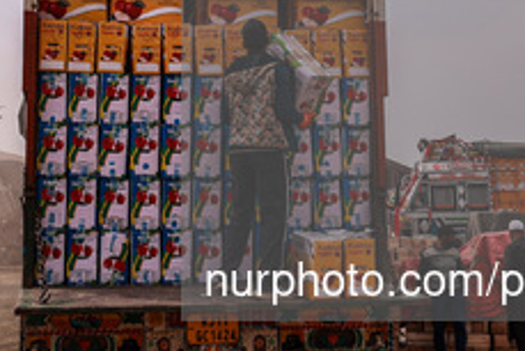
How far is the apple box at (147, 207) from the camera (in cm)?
538.3
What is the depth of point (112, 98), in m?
5.414
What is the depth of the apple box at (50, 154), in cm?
530.5
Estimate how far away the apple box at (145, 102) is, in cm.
548.0
